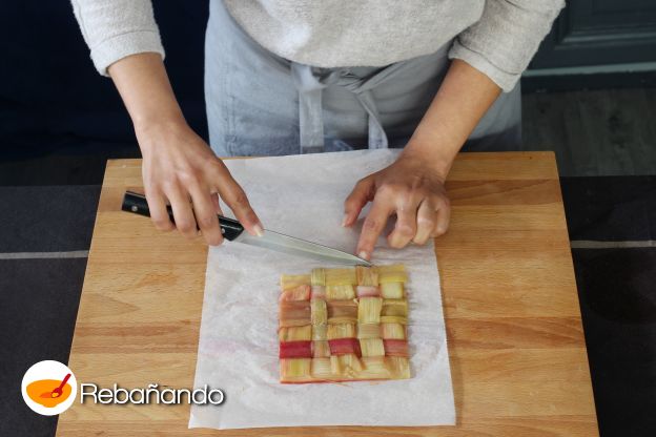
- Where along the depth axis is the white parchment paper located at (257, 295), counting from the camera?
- Approximately 110.2 cm
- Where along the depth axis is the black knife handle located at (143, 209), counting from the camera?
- Approximately 109.0 cm
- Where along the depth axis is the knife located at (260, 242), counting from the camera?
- Approximately 112.1 cm
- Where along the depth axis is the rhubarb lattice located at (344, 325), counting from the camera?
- Approximately 107.8 cm
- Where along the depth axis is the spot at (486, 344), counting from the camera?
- Approximately 106.5 cm
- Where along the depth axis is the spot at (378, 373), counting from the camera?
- Approximately 104.4 cm
